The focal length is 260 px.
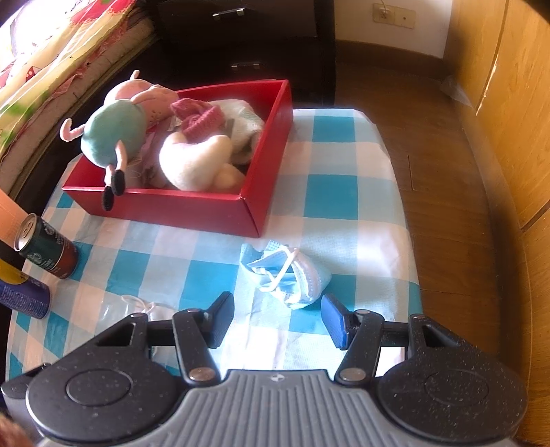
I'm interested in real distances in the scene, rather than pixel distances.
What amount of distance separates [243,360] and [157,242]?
0.16 metres

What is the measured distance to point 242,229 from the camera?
245 mm

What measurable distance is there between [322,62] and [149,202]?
2.107 ft

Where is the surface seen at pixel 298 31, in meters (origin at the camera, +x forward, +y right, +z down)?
(0.511, 0.056, -0.548)

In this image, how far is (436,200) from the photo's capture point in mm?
544

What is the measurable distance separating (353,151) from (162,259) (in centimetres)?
25.3

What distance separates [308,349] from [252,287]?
0.08 m

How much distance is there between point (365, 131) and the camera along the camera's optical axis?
0.984 ft

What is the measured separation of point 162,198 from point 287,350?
0.576 ft

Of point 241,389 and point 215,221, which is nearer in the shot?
point 241,389

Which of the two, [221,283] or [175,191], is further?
[221,283]

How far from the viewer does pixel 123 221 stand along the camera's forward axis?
295 mm

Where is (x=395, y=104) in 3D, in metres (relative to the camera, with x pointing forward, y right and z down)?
(0.726, 0.406, -0.465)

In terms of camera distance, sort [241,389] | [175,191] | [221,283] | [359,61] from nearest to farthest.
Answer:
1. [241,389]
2. [175,191]
3. [221,283]
4. [359,61]

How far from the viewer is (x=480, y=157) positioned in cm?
54.2

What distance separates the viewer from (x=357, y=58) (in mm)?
843

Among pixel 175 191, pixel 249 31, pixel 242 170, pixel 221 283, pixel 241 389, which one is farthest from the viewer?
pixel 249 31

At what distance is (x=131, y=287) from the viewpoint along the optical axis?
0.25 meters

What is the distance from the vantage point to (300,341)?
8.14 inches

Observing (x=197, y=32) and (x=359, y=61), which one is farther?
(x=359, y=61)

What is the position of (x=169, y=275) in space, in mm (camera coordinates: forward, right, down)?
(252, -114, 38)

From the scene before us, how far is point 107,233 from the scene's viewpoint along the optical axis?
0.29 m

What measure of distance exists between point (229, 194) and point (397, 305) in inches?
6.97
